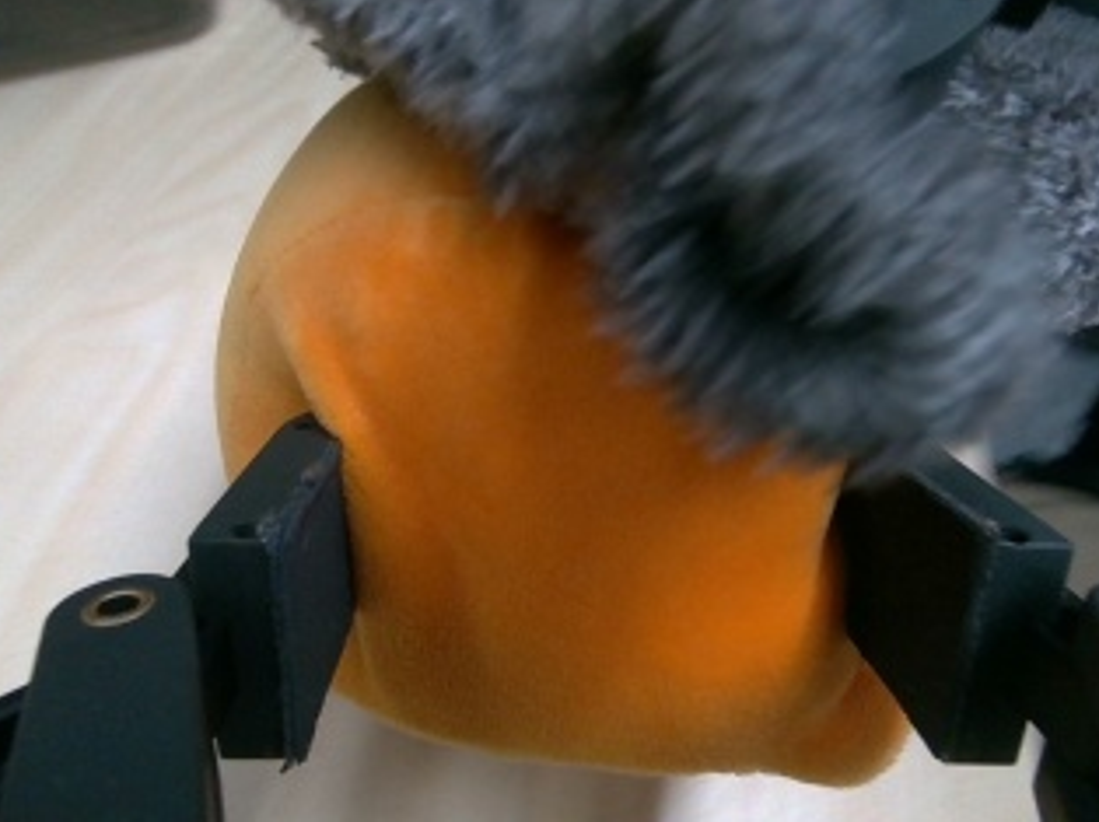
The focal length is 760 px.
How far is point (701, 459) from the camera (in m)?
0.08
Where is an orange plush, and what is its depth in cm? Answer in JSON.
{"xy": [596, 627], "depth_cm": 8.3}
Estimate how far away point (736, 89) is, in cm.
6.9
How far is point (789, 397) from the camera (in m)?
0.07
